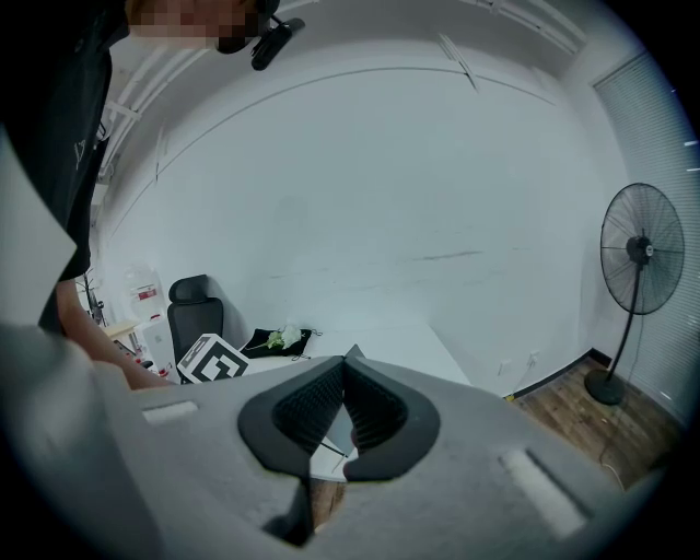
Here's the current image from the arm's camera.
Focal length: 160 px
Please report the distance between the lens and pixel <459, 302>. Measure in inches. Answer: 26.8in
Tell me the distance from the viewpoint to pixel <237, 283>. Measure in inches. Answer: 33.1in
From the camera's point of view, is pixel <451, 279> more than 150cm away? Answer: No
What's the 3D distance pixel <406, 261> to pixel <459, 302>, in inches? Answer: 12.9in
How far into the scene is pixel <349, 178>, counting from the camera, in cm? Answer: 67.0cm
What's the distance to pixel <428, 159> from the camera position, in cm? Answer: 60.2cm
